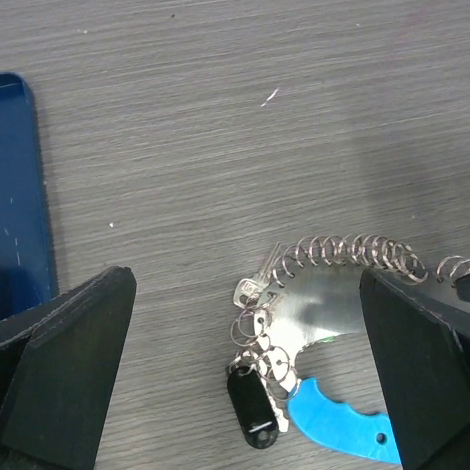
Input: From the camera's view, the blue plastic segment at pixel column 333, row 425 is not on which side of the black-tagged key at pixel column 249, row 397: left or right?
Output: left
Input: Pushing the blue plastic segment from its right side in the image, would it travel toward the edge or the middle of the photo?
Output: the middle
